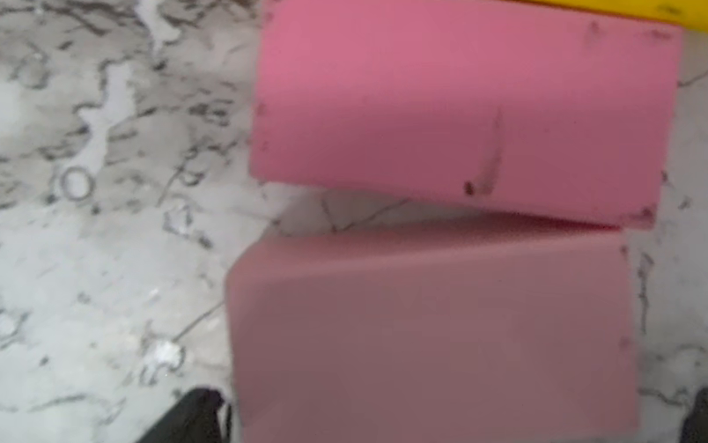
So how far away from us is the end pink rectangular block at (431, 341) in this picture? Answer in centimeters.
Measured from the camera, the end pink rectangular block at (431, 341) is 8.5 centimeters away.
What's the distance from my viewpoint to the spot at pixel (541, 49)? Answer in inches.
From where the picture was taken, the spot at pixel (541, 49) is about 3.1 inches away.
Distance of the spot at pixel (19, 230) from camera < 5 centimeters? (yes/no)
no
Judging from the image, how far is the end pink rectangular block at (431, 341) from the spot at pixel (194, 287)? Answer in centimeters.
The actual distance between the end pink rectangular block at (431, 341) and the spot at pixel (194, 287) is close to 4.6 centimeters.
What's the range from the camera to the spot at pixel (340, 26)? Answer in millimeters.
The estimated depth of the spot at pixel (340, 26) from the camera is 82 millimeters.
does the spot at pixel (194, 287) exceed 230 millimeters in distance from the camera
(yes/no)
no
